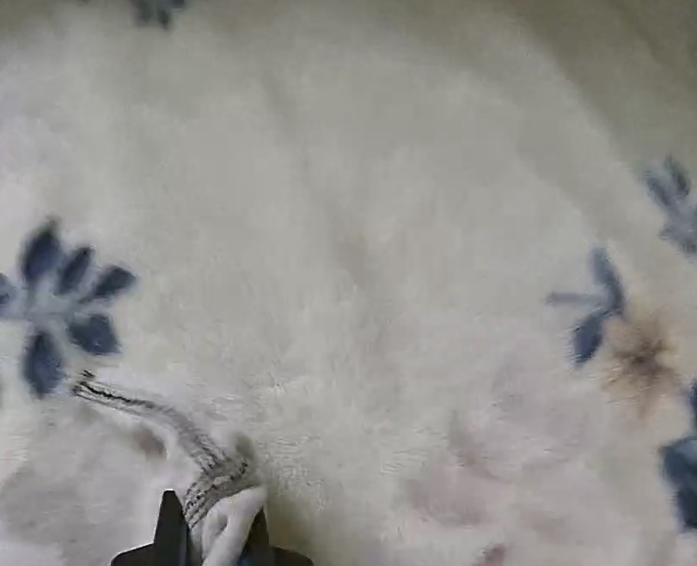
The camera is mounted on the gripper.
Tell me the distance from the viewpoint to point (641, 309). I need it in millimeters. About 168 millimeters from the camera.
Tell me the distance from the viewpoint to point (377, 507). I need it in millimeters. About 143 millimeters from the camera.
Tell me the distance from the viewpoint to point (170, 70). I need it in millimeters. About 193 millimeters from the camera.
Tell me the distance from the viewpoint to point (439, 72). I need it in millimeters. About 197 millimeters from the camera.
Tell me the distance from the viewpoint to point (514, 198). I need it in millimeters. About 179 millimeters from the camera.
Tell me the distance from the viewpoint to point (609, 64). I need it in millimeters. About 210 millimeters from the camera.
